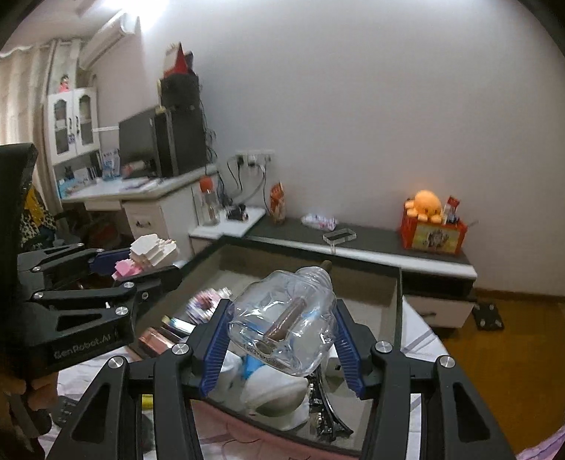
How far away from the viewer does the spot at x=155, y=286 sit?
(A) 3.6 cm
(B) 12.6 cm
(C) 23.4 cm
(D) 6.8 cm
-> B
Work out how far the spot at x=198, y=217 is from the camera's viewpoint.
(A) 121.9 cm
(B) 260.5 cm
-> A
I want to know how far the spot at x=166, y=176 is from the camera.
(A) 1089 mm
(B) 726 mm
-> A
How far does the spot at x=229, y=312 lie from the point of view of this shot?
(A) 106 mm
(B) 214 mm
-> A
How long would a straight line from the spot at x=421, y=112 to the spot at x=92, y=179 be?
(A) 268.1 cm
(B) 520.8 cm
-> A
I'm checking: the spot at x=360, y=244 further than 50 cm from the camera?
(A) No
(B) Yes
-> B
